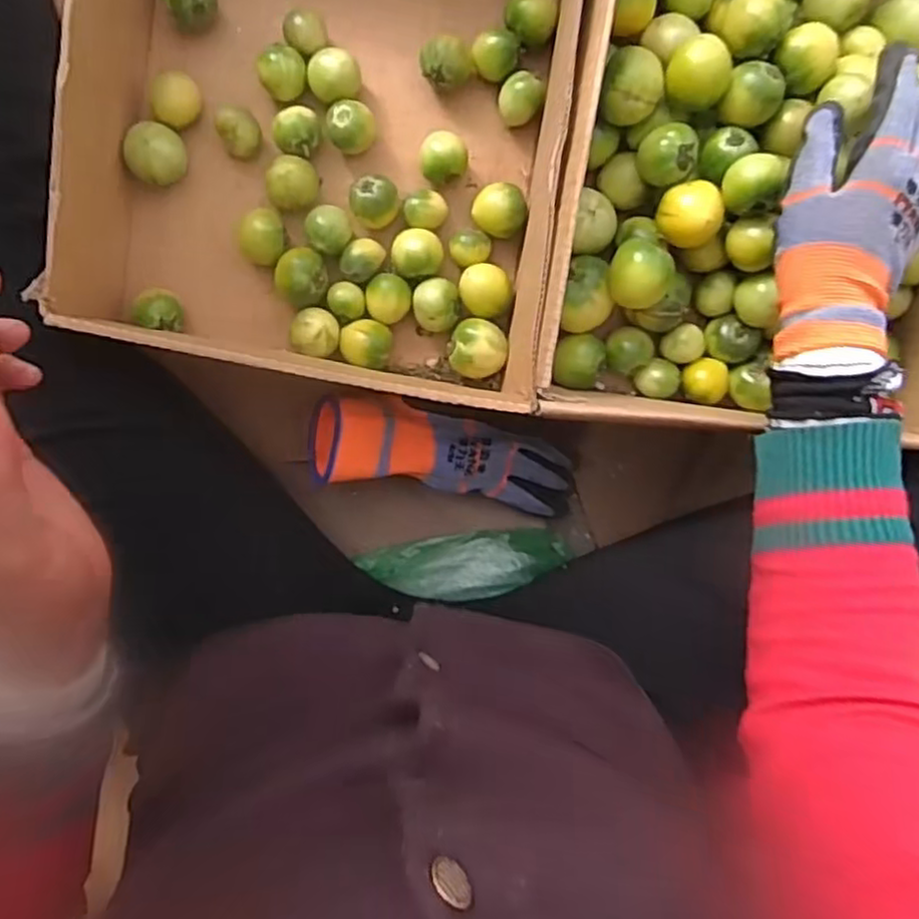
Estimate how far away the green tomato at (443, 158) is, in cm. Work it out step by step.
Edges: (440, 130), (440, 186)
Real size ≈ 3.7 cm
Apparent size = 186 - 130 = 56 px
Focal length ≈ 720 px
Distance = focal length · real size / apparent size = 720 · 3.7 / 56 = 47.6 cm
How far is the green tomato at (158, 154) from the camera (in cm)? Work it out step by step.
Edges: (155, 121), (156, 187)
Real size ≈ 4.1 cm
Apparent size = √((156 - 155)² + (187 - 121)²) = 66 px
Distance = focal length · real size / apparent size = 720 · 4.1 / 66 = 44.7 cm
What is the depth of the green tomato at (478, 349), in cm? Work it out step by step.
Edges: (476, 317), (476, 381)
Real size ≈ 4.4 cm
Apparent size = 381 - 317 = 64 px
Distance = focal length · real size / apparent size = 720 · 4.4 / 64 = 49.5 cm
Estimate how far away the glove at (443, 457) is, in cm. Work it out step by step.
Edges: (310, 433), (573, 477)
Real size ≈ 19.1 cm
Apparent size = √((573 - 310)² + (477 - 433)²) = 267 px
Distance = focal length · real size / apparent size = 720 · 19.1 / 267 = 51.5 cm
